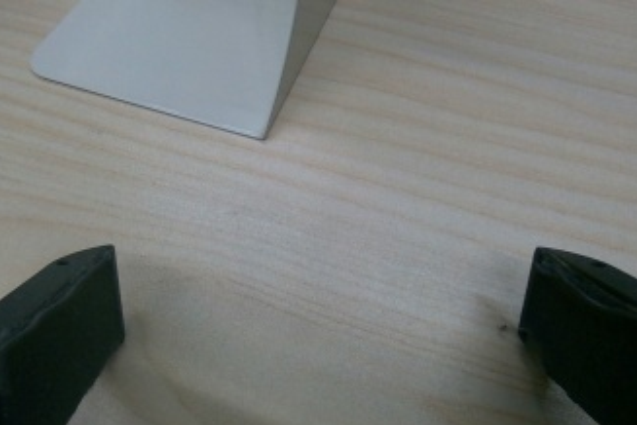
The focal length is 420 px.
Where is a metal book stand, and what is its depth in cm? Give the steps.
Pixel: (182, 59)
Edges: (34, 70), (299, 70)
Apparent size = 299 - 34 = 265 px
Real size ≈ 8.7 cm
Depth = focal length * real size / apparent size = 420 * 8.7 / 265 = 13.8 cm
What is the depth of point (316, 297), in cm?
10.4
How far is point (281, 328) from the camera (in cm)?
10.1
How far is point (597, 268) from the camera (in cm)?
7.8
